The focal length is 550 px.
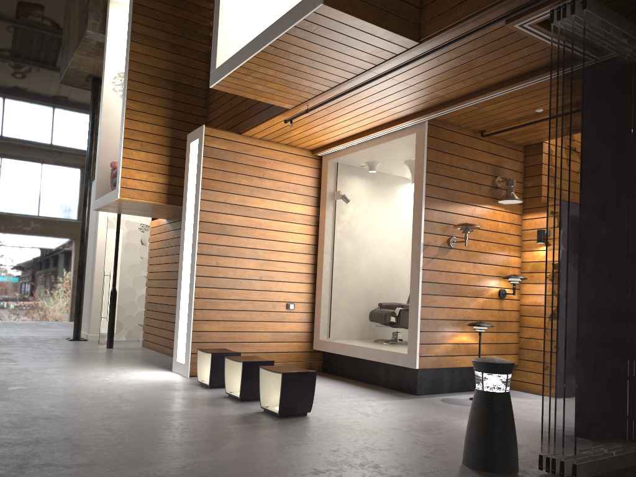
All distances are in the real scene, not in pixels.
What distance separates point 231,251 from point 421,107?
2884mm

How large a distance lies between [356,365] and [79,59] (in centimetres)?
745

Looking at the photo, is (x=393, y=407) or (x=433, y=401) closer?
(x=393, y=407)

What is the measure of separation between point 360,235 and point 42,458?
211 inches

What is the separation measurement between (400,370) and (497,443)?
9.57 feet

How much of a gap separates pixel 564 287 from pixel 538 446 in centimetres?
139

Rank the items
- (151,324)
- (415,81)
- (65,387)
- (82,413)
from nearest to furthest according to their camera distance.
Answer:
1. (82,413)
2. (415,81)
3. (65,387)
4. (151,324)

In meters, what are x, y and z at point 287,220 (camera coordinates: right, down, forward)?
(-0.41, -0.62, 7.40)

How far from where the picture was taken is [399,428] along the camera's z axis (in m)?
4.47

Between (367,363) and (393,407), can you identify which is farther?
(367,363)

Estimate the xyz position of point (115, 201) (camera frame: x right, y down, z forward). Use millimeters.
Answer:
(-2802, -893, 7624)

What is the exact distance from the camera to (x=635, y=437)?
11.9ft

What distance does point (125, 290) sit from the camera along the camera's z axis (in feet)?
34.1

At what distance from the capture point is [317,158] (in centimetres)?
769

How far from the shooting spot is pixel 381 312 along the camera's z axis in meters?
7.34

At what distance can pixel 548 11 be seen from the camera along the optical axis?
143 inches

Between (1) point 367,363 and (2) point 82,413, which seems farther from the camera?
(1) point 367,363

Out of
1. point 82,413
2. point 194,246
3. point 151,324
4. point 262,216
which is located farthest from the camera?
point 151,324

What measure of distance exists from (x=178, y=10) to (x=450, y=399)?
21.1ft

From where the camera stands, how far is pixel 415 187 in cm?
608

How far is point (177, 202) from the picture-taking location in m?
7.78

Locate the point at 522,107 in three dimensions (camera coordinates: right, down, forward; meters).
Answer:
(2.08, -1.61, 5.61)

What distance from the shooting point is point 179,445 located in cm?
367
